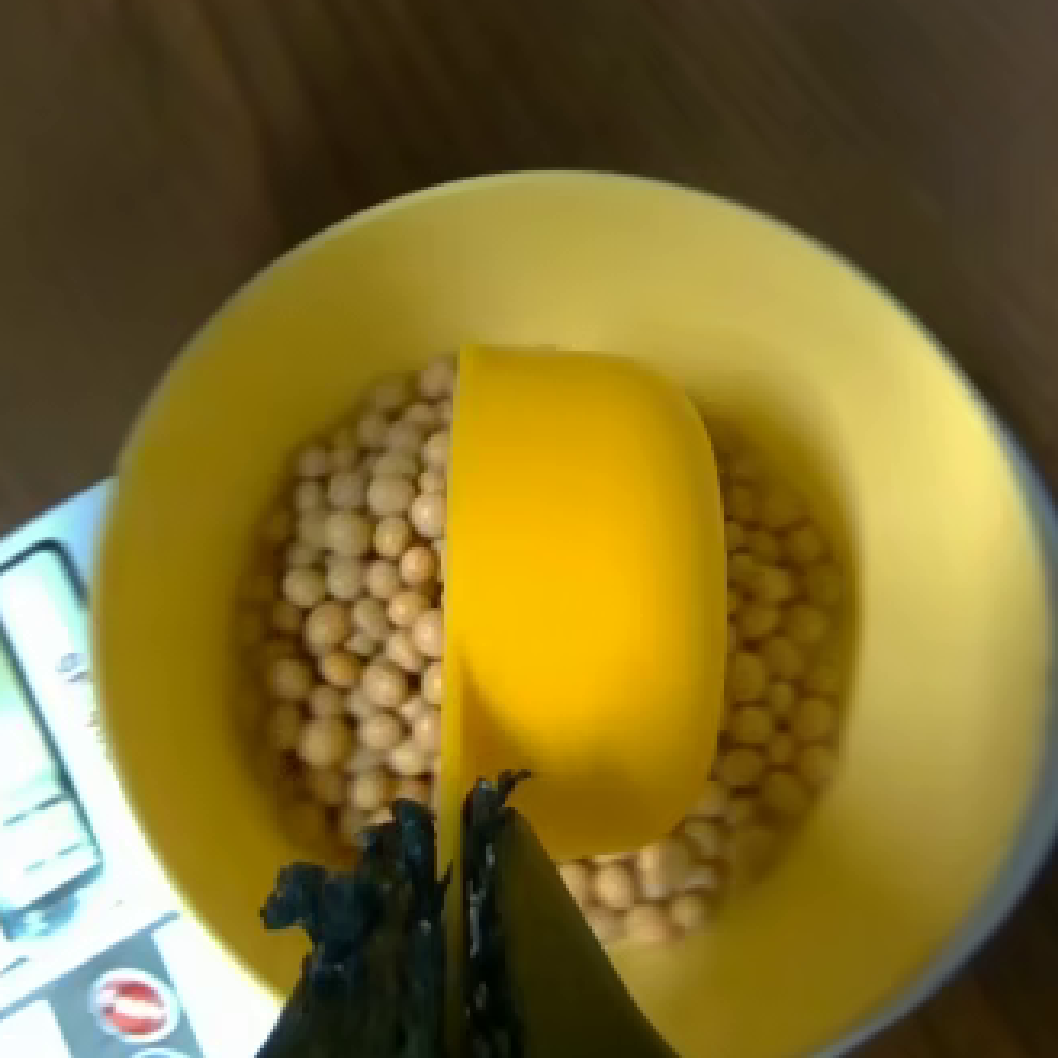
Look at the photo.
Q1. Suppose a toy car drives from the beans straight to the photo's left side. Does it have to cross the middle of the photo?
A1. No

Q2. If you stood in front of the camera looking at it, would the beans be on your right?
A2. Yes

